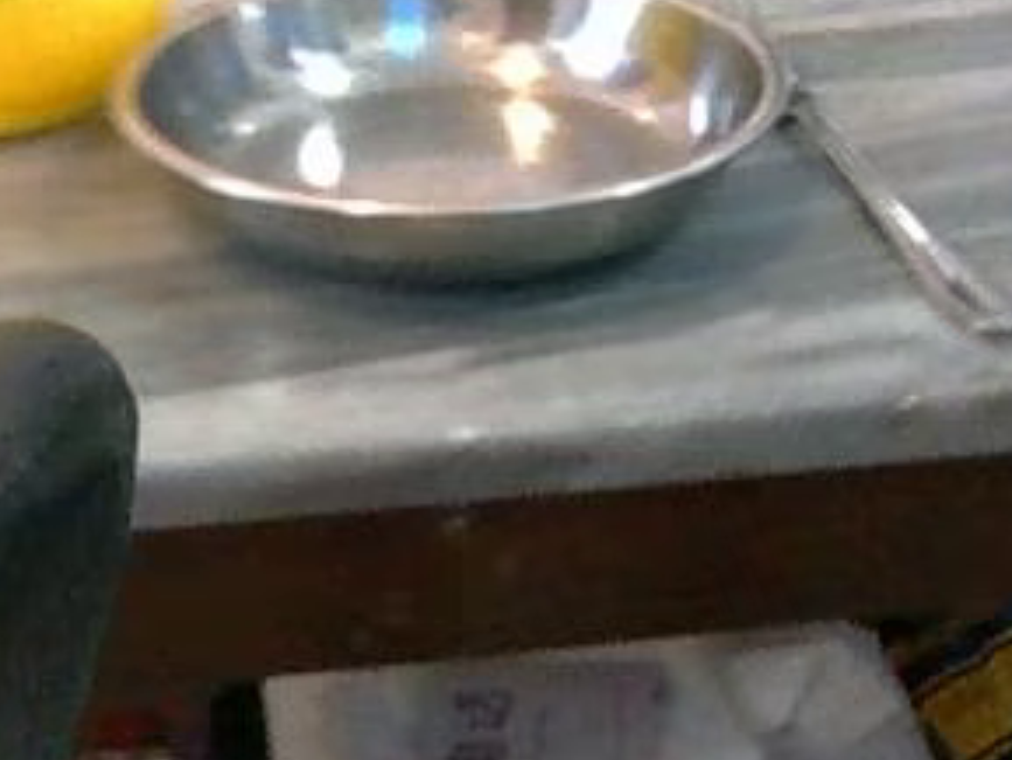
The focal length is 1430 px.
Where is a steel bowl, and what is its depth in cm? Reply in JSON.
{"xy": [414, 127], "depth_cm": 37.3}
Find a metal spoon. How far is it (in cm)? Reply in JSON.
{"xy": [975, 302], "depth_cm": 30.6}
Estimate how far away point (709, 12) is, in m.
0.38
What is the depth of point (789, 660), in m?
0.80
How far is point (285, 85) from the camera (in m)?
0.37
